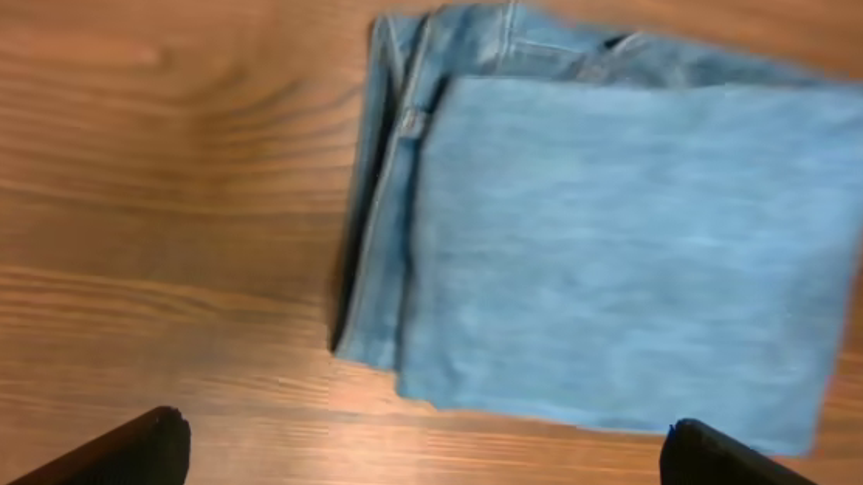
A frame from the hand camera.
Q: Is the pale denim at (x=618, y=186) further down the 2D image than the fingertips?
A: no
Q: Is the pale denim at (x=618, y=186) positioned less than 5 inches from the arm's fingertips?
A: no
